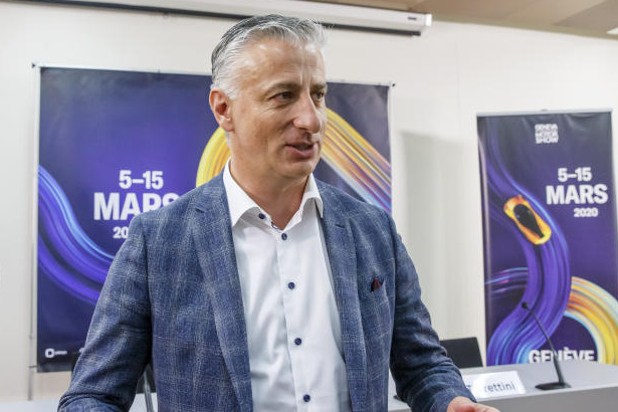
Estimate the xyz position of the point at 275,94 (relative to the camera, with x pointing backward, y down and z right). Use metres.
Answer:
(-1.20, -0.21, -0.06)

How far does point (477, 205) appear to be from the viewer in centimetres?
497

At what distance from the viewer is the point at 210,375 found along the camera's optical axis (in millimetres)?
1094

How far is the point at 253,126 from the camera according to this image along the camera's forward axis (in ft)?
3.98

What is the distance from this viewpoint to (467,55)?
500 centimetres

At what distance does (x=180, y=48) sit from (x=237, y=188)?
314 cm

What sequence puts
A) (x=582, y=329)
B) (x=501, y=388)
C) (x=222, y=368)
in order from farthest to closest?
1. (x=582, y=329)
2. (x=501, y=388)
3. (x=222, y=368)

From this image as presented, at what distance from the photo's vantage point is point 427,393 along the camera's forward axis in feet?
4.13

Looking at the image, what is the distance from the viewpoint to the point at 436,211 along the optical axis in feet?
15.9

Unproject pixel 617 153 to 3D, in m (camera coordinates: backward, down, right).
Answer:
(-5.46, -0.44, 2.57)

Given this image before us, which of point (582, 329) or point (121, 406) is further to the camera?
point (582, 329)

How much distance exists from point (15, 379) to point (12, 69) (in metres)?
1.83

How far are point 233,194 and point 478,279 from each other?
13.0 ft

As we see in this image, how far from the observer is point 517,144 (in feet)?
14.5

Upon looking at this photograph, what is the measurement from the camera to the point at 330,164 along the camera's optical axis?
160 inches

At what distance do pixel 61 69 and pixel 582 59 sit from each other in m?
4.15

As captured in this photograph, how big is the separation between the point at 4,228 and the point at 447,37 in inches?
135

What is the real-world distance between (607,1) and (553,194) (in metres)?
1.50

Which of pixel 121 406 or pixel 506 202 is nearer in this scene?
pixel 121 406

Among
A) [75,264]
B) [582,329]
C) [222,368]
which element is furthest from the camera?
[582,329]

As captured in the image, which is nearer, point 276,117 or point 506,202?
point 276,117

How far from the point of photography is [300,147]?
1212 millimetres

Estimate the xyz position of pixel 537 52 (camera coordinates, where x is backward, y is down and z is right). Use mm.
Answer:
(-5239, -1244, 1843)
